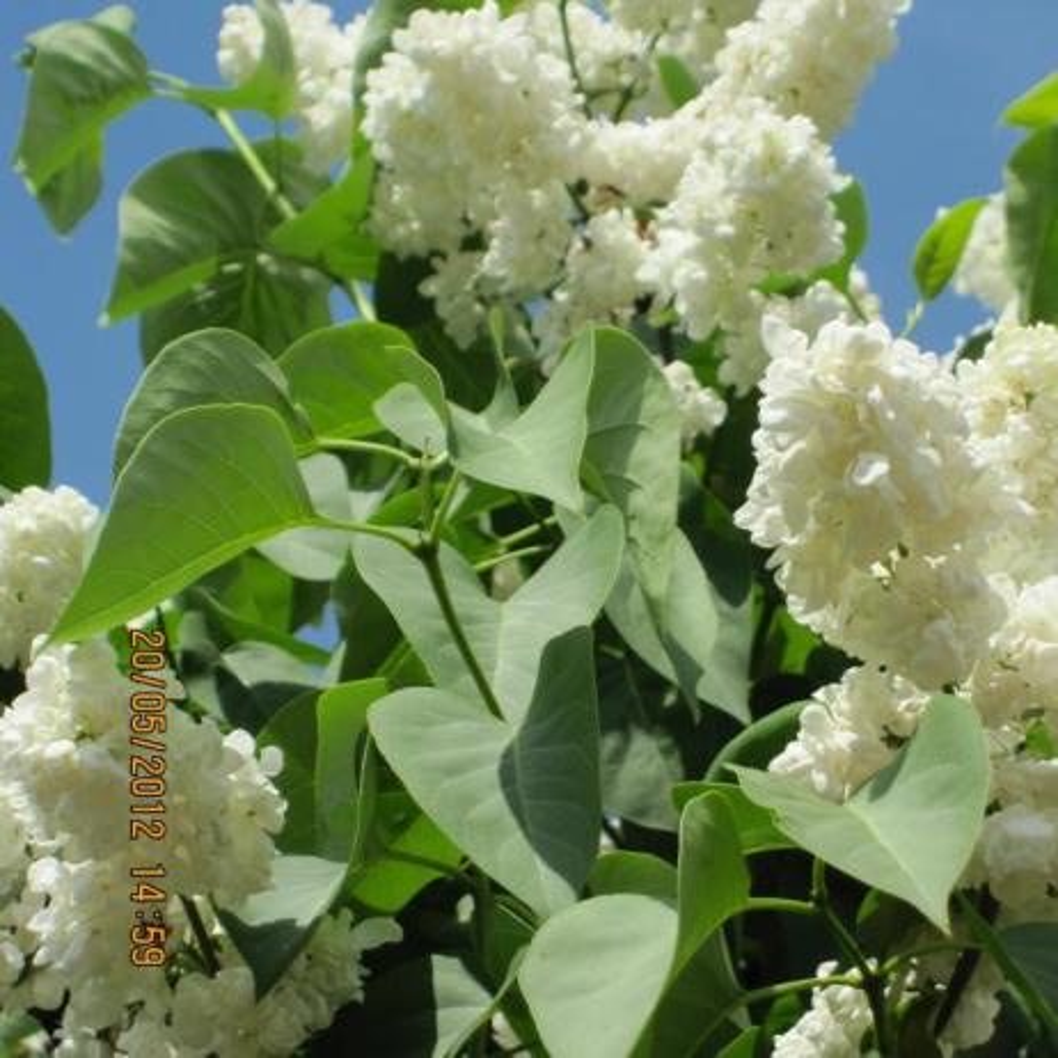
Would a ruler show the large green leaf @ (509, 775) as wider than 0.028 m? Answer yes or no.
yes

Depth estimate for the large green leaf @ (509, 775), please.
roughly 1073 mm

